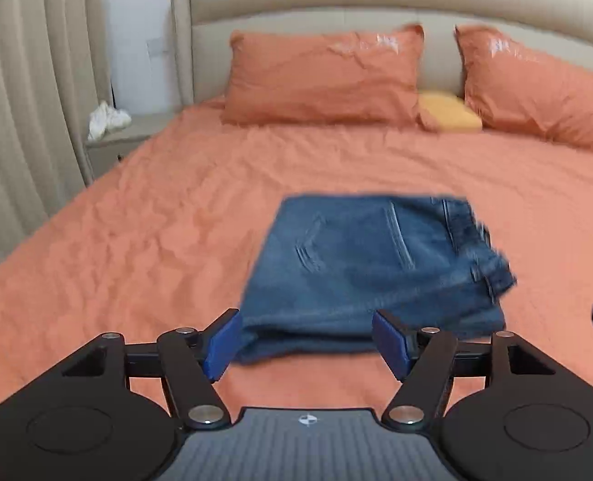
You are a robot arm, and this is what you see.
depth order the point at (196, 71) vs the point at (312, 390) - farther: point at (196, 71)
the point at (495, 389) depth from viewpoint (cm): 6.2
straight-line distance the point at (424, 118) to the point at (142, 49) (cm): 123.0
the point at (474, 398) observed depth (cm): 6.1
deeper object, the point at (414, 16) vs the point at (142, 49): point at (142, 49)
